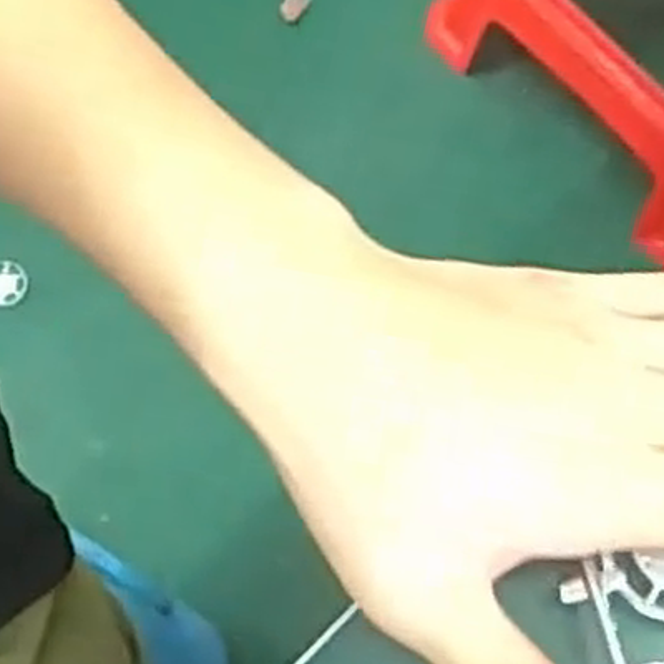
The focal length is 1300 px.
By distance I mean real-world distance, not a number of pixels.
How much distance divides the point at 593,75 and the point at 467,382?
867mm

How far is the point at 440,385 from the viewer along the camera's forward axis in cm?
31.6

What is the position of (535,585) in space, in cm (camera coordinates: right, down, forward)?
(5.3, 6.5, 33.1)

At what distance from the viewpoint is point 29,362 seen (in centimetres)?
117.8

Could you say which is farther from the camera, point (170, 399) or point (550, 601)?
point (170, 399)

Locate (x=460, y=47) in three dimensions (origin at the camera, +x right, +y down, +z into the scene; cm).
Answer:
(12.2, -26.7, 125.5)

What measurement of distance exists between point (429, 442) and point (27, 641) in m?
0.206

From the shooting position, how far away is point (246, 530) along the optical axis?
3.697 feet

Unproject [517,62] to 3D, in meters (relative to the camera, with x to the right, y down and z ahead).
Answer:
(0.172, -0.249, 1.234)

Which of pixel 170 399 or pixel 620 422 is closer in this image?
pixel 620 422

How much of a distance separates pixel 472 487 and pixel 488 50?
0.987 metres

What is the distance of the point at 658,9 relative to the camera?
1.333m

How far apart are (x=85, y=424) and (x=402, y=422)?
34.73 inches

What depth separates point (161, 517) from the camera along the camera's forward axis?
113.6 cm

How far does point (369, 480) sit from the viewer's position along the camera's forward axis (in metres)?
0.310

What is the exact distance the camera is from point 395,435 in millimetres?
312

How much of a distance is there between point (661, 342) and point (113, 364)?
35.11 inches

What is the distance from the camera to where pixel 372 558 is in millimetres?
307

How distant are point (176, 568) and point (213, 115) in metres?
0.826

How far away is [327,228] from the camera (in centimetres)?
32.9
